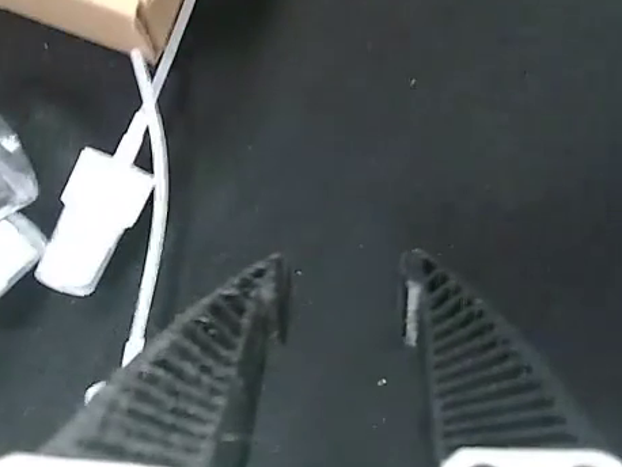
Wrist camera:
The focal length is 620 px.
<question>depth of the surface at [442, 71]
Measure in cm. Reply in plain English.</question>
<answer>The camera depth at the surface at [442, 71] is 21.2 centimetres.</answer>
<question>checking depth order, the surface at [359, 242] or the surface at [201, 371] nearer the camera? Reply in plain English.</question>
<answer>Measured from the camera, the closer of the surface at [359, 242] and the surface at [201, 371] is the surface at [201, 371].</answer>
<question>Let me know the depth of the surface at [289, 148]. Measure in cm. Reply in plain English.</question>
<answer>The estimated depth of the surface at [289, 148] from the camera is 20.7 centimetres.</answer>
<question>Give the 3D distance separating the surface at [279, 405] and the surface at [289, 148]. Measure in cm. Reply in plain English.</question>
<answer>The vector from the surface at [279, 405] to the surface at [289, 148] has a length of 8.7 centimetres.</answer>
